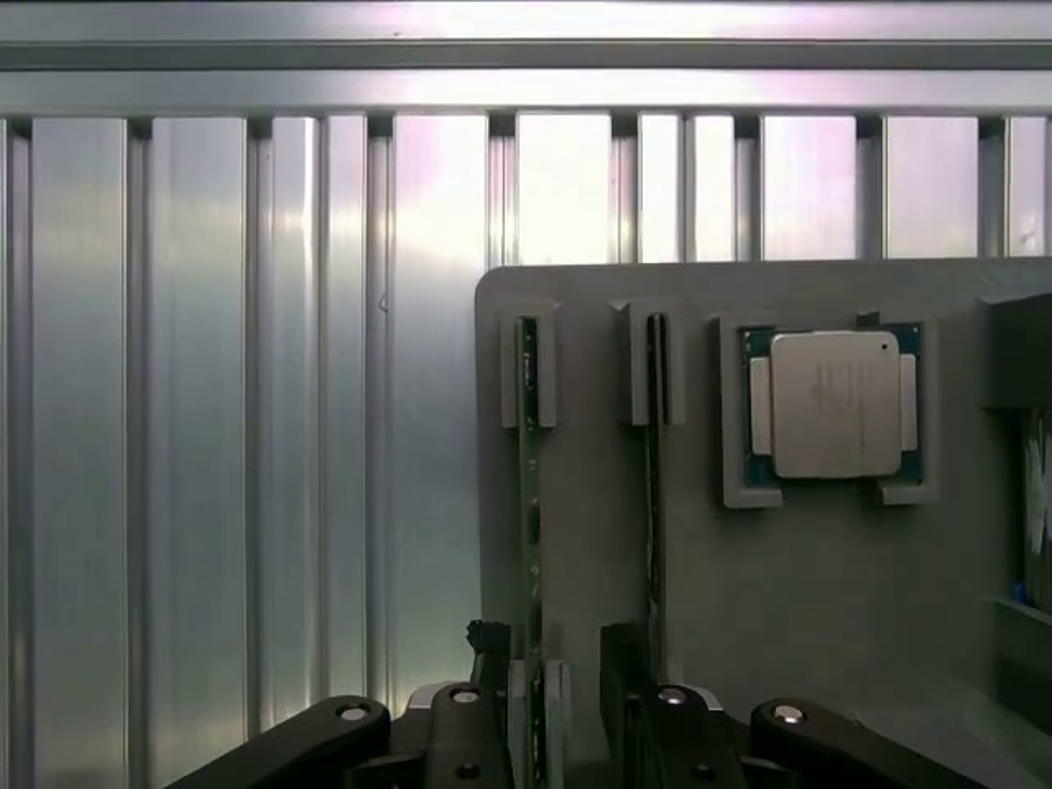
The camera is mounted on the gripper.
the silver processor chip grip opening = 1.5 inches
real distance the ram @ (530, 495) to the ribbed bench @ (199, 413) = 4.4 inches
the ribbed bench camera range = 8.2 inches
